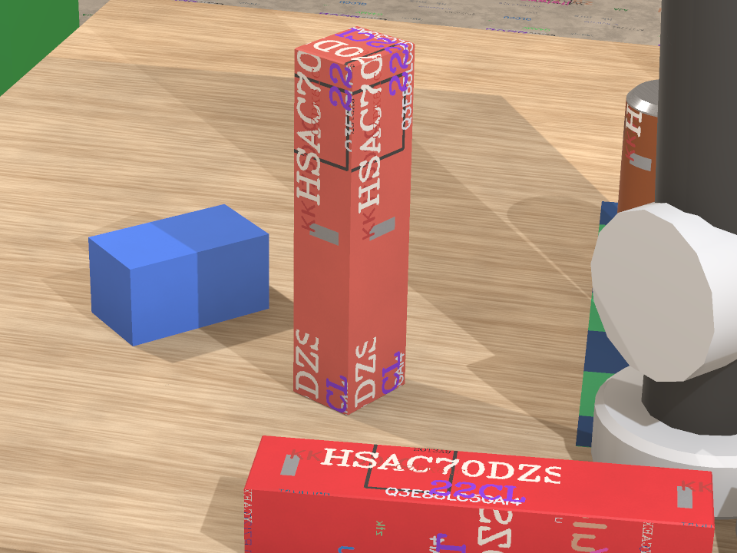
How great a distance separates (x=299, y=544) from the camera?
3.087ft

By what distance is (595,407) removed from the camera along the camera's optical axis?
1015mm

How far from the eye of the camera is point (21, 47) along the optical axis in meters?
2.039

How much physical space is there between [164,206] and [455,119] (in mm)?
249

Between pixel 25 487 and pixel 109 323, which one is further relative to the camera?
pixel 109 323

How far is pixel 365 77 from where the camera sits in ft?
3.257

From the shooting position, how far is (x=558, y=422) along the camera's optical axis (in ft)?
3.492

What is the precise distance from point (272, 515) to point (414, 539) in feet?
0.214

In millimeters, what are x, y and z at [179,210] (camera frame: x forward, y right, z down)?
(1299, -119, -42)

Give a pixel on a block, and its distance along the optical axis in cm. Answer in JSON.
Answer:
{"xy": [179, 273], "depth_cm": 113.1}

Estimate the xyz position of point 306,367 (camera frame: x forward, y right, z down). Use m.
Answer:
(1.075, -0.032, 0.047)

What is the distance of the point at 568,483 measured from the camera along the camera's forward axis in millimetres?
940

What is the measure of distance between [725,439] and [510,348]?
0.609 ft

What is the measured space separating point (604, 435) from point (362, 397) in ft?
0.453

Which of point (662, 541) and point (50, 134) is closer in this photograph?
point (662, 541)

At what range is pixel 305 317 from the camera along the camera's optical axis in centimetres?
106.3

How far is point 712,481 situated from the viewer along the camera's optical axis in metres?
0.945

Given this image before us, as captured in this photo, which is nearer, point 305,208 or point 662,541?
point 662,541
